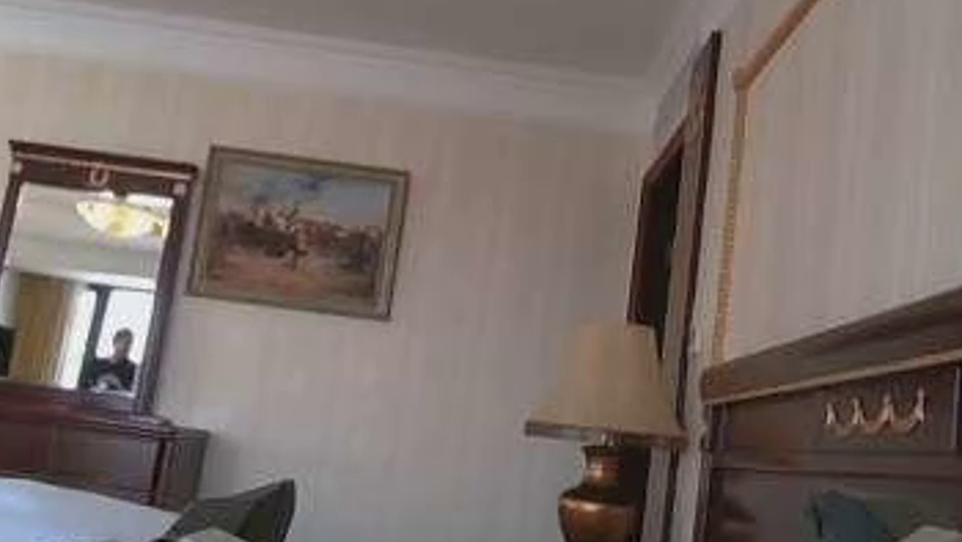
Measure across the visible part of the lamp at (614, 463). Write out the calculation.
Physical size ~ 56.7 cm
Edges: (575, 333), (636, 536)
Size in pixels = sqrt((636 - 575)**2 + (536 - 333)**2) = 212 px
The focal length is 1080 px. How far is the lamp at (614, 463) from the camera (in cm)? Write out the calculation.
Distance = focal length * physical size / size in pixels = 1080 * 56.7 / 212 = 288.8 cm
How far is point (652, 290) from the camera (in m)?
4.192
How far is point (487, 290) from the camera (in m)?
4.319
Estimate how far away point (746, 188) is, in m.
2.680
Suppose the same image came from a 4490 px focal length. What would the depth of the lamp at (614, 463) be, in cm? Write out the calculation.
Distance = focal length * physical size / size in pixels = 4490 * 56.7 / 212 = 1200.9 cm
